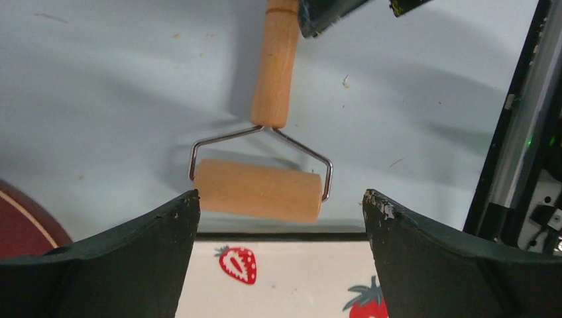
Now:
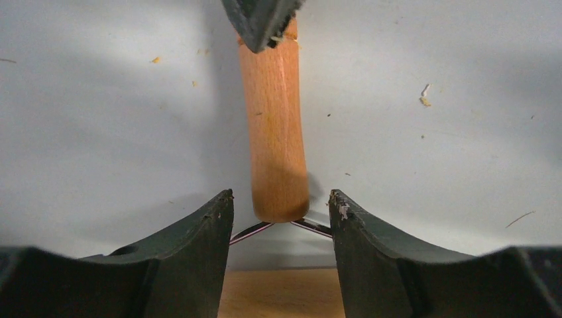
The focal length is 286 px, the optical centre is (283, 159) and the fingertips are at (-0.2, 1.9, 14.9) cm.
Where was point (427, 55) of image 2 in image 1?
[348, 60]
